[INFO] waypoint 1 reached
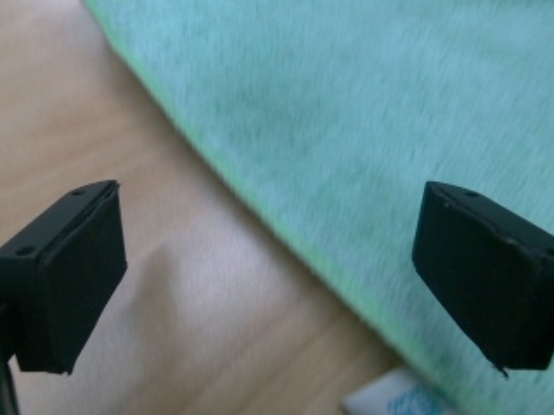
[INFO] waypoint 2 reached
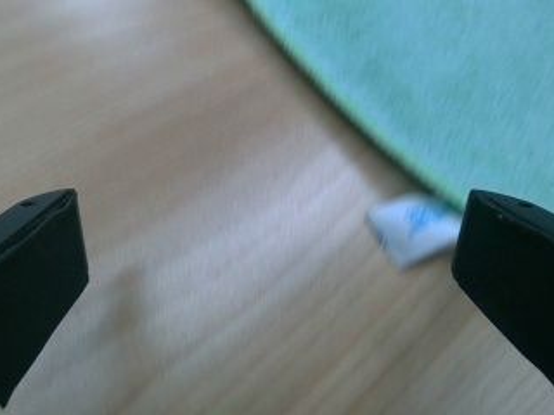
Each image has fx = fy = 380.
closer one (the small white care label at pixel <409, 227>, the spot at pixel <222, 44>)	small white care label at pixel <409, 227>
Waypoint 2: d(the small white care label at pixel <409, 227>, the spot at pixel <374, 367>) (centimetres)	4.6
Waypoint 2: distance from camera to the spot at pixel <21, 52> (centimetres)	14.1
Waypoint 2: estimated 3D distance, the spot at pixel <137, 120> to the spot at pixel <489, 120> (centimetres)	13.2
